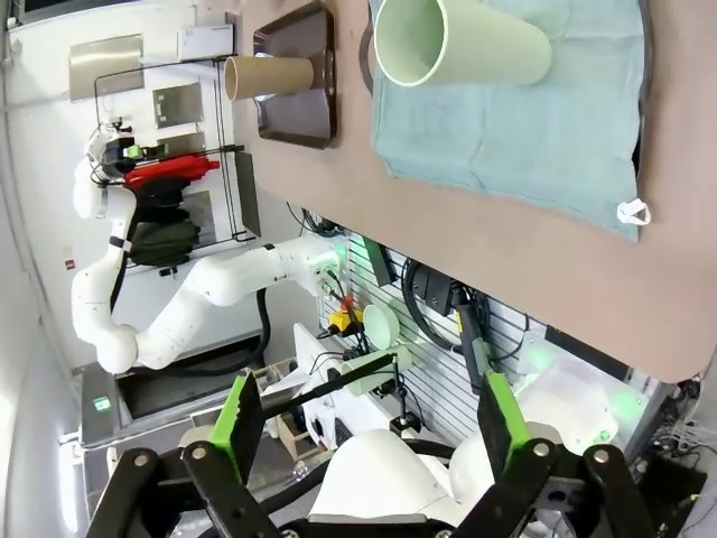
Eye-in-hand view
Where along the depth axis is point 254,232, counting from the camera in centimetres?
Its depth is about 441.2 cm.

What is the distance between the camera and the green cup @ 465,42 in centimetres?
About 24.9 cm from the camera.

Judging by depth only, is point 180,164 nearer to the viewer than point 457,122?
no

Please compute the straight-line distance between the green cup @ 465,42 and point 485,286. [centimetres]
It comes to 32.4 cm.

